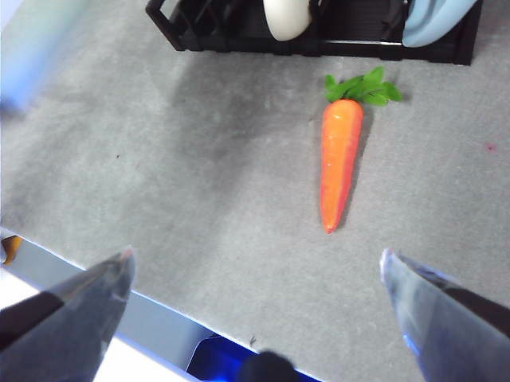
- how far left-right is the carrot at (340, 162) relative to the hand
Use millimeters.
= right by 81
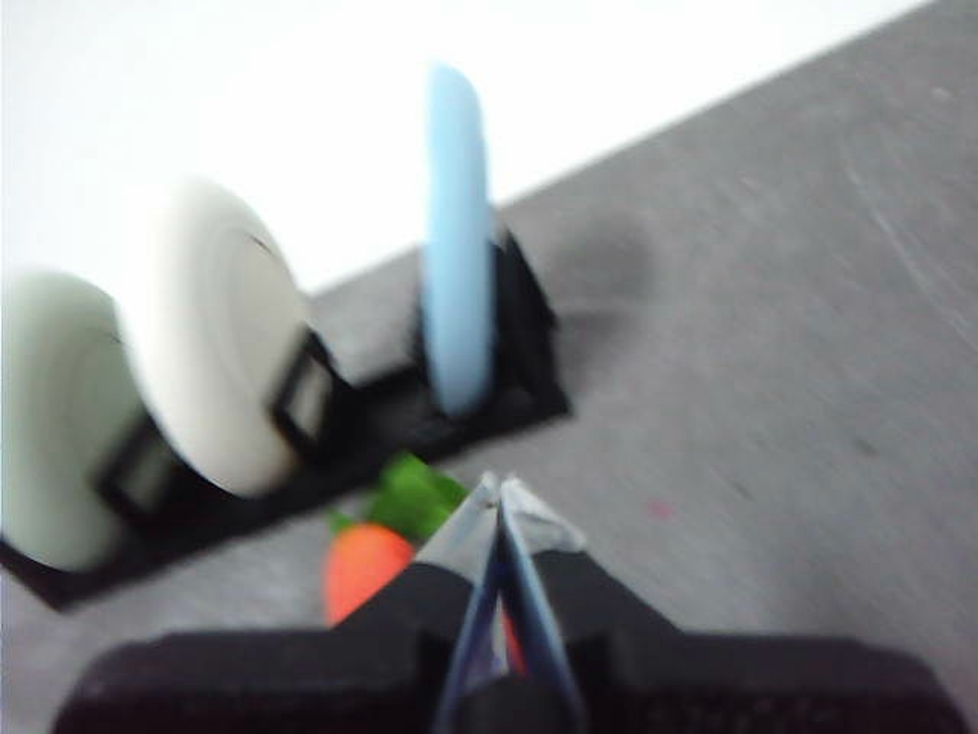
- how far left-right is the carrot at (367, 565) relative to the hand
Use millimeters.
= left by 62
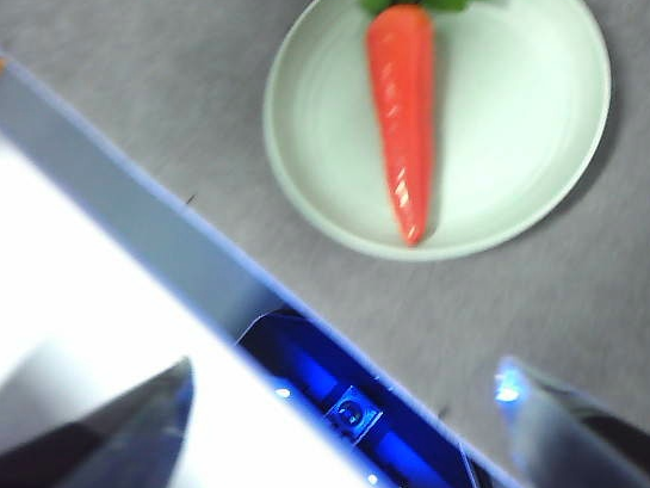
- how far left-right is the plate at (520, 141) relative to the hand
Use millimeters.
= right by 101
